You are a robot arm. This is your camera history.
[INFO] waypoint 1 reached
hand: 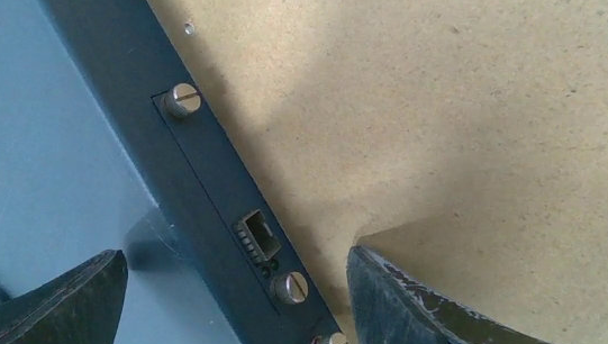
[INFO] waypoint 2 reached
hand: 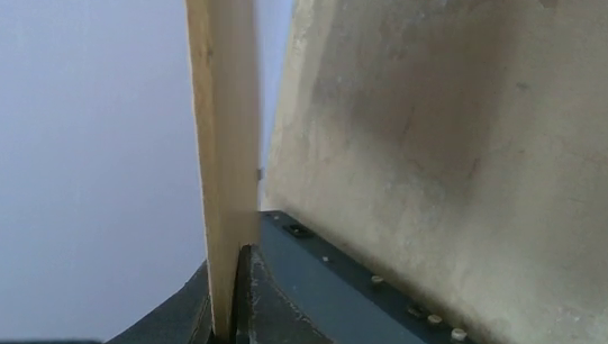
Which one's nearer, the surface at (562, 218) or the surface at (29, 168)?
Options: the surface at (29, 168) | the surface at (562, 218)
the surface at (562, 218)

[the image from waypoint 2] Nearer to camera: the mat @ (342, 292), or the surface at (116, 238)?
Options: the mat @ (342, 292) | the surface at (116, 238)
the mat @ (342, 292)

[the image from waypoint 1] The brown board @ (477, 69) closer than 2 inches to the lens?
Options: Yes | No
No

